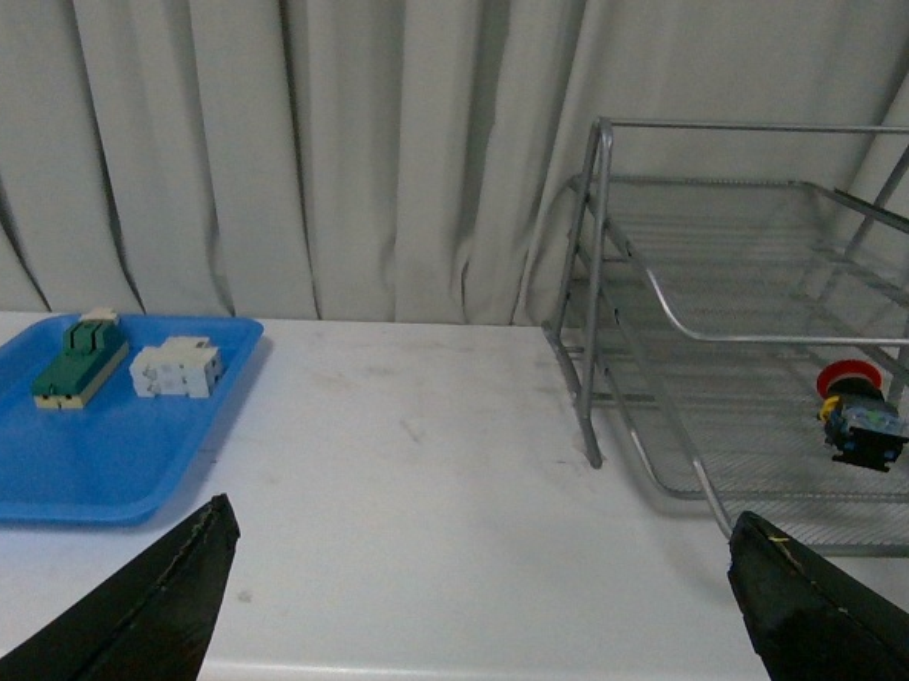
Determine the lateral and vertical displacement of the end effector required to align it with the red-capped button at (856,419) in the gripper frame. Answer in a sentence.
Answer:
The alignment correction needed for the red-capped button at (856,419) in gripper coordinates is 26.9 cm to the right and 14.5 cm down.
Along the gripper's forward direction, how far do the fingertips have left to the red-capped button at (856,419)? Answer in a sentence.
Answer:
The forward offset of the red-capped button at (856,419) from the gripper's fingertips along the gripper's pointing direction is 24.1 cm.
